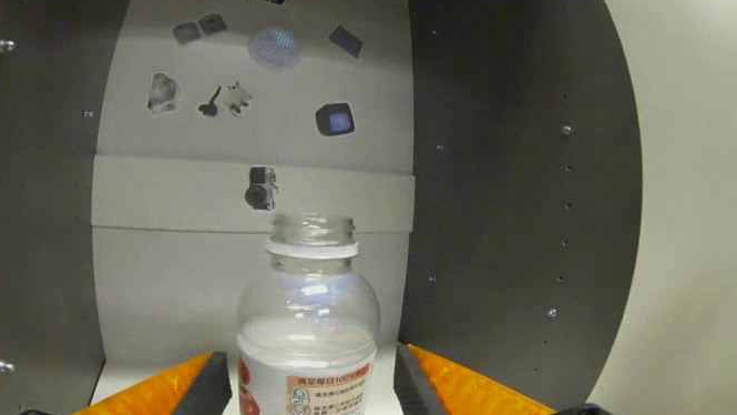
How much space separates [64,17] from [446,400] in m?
0.311

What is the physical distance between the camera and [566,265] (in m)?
0.245

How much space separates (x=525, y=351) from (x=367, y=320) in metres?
0.207

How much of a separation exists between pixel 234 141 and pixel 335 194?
0.403 ft

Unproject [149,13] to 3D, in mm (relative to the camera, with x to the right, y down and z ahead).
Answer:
(-227, -240, 274)

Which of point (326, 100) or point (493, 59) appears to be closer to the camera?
point (493, 59)

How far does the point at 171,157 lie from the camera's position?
11.67 inches

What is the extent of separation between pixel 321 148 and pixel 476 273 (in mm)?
217

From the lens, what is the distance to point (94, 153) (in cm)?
25.6

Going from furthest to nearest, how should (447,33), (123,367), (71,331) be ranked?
(447,33), (123,367), (71,331)

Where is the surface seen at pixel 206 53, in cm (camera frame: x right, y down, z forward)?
(-16.4, -18.4, 31.1)

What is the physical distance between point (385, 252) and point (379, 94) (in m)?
0.213

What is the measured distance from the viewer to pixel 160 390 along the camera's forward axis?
0.321 ft

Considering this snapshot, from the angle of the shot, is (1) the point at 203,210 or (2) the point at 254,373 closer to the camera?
(2) the point at 254,373

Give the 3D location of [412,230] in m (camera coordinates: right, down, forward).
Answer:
(0.054, 0.031, 0.425)

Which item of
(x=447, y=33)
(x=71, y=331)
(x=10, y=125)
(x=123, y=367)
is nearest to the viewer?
(x=10, y=125)

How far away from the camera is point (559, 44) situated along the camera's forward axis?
0.791 ft

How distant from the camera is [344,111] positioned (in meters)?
0.387

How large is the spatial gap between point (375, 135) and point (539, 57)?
21.2 cm

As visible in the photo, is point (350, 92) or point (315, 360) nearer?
point (315, 360)

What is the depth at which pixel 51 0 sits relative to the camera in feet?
0.352

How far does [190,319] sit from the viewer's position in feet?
1.013

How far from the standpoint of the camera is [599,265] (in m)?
0.218
